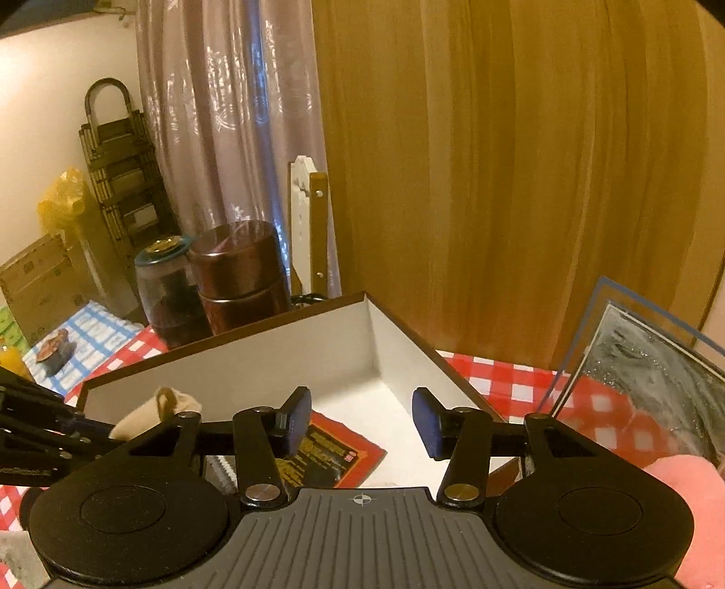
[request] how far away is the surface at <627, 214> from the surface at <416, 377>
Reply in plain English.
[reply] Best guess: 28 cm.
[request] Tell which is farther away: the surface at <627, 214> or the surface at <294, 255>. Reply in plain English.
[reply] That's the surface at <294, 255>.
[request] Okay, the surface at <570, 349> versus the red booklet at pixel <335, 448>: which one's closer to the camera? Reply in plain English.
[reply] The surface at <570, 349> is closest.
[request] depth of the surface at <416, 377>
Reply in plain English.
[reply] 32 cm from the camera.
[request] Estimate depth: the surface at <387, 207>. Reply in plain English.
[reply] Roughly 38 cm from the viewpoint.
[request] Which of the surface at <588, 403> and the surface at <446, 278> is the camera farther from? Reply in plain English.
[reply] I think the surface at <446, 278>.
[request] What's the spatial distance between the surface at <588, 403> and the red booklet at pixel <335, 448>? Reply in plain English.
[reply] Estimated: 25 cm.
